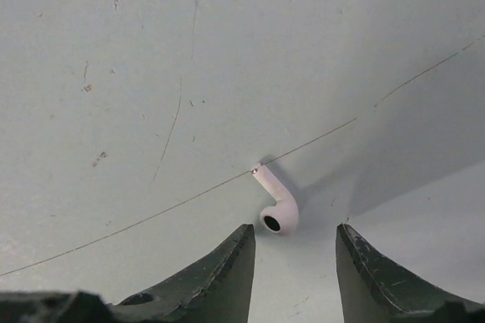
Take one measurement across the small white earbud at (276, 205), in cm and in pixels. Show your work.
Physical size ≈ 2.6 cm
Endpoints: (271, 172), (282, 234)
Apparent size = sqrt((282 - 271)^2 + (234 - 172)^2) = 63 px
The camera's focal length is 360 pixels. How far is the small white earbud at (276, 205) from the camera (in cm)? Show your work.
Depth = focal length * physical size / apparent size = 360 * 2.6 / 63 = 14.9 cm
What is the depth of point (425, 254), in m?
0.168
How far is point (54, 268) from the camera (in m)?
0.150
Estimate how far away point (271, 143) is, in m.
0.144
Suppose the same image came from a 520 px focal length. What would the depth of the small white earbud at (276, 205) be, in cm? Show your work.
Depth = focal length * physical size / apparent size = 520 * 2.6 / 63 = 21.5 cm
